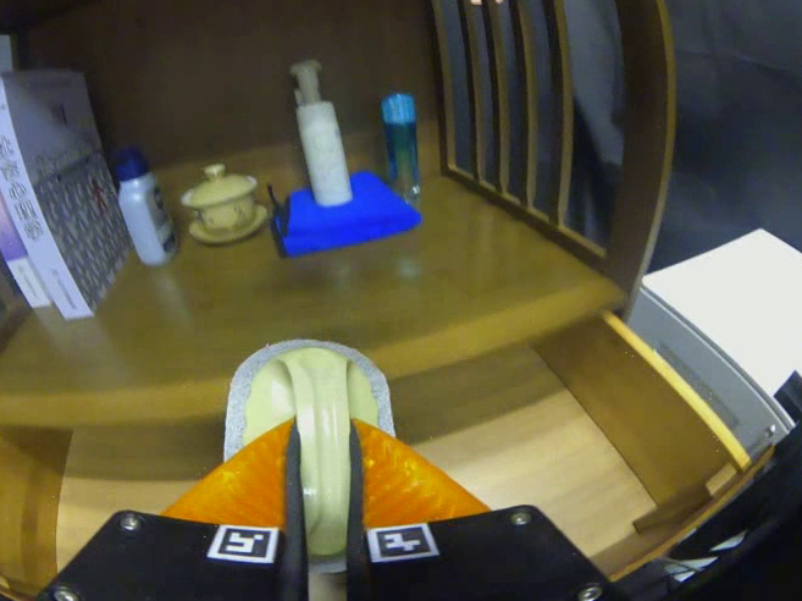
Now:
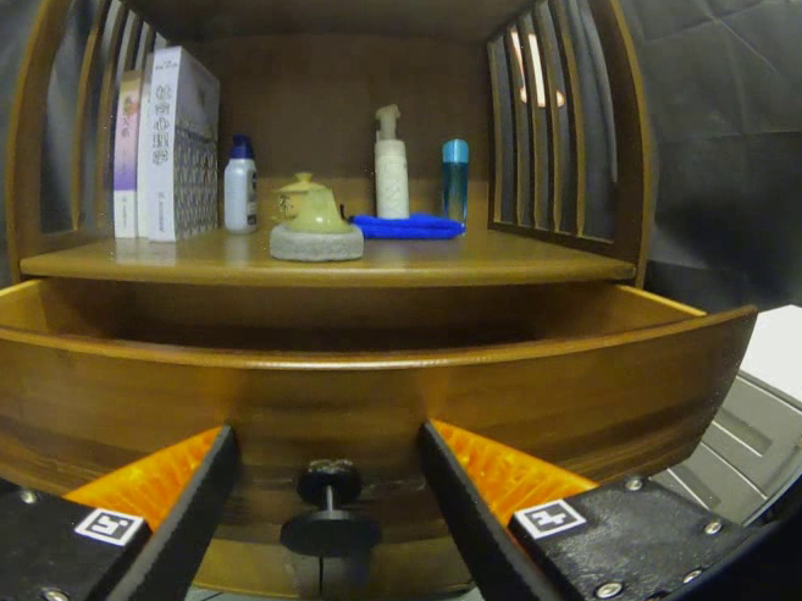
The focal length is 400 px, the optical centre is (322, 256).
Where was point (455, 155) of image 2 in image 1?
[400, 115]
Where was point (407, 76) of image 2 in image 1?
[321, 11]
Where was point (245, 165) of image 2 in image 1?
[141, 186]
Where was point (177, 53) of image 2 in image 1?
[0, 88]
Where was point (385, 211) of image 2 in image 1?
[322, 194]
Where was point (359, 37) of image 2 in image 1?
out of view
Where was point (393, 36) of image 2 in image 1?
out of view
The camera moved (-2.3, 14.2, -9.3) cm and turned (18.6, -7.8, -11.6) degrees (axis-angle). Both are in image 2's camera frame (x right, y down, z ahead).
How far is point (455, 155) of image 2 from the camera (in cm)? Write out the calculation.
Match in image 1: (400, 115)
Lens distortion: too large to triangulate
Estimated depth ≈ 49.2 cm
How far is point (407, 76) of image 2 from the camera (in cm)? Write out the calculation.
Match in image 1: (321, 11)
Lens distortion: too large to triangulate
Estimated depth ≈ 57.1 cm
